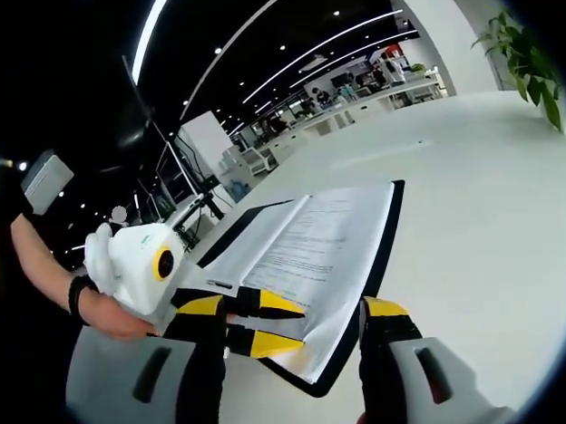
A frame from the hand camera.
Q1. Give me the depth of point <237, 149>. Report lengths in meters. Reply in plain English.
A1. From the viewpoint of this photo, point <237, 149> is 3.870 m away.

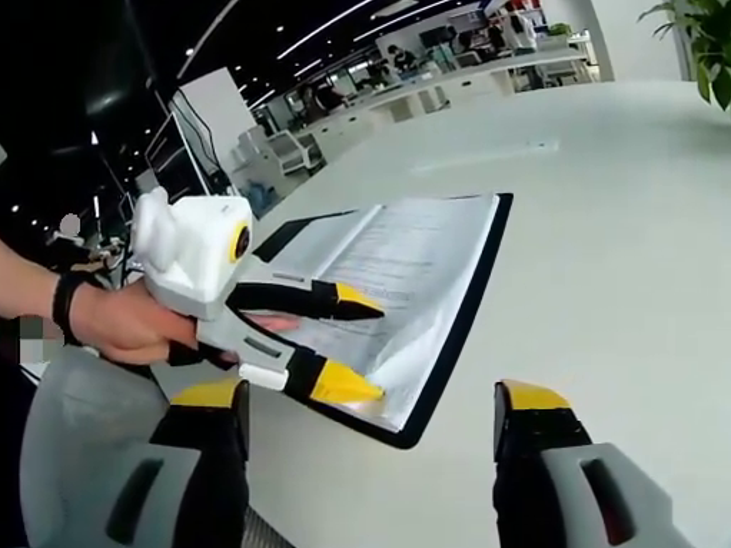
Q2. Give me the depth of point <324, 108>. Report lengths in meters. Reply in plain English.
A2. From the viewpoint of this photo, point <324, 108> is 4.571 m away.

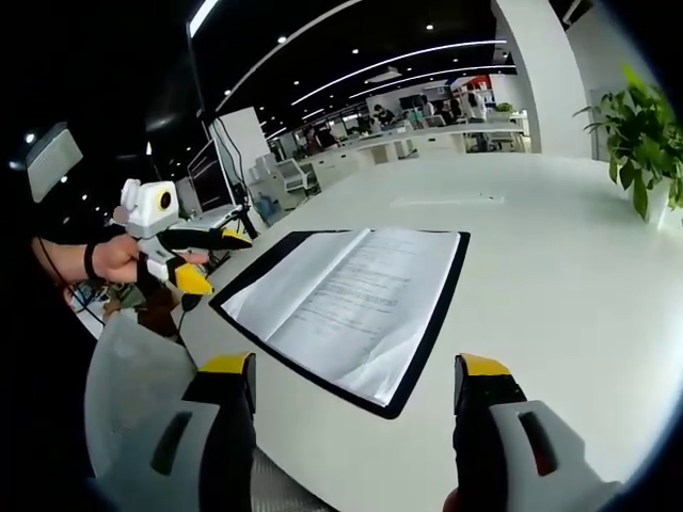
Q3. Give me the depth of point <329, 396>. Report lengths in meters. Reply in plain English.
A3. From the viewpoint of this photo, point <329, 396> is 0.199 m away.

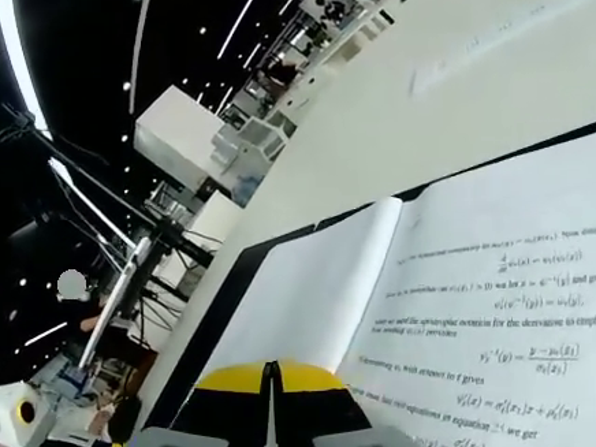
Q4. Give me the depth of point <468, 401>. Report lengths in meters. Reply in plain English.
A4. From the viewpoint of this photo, point <468, 401> is 0.057 m away.

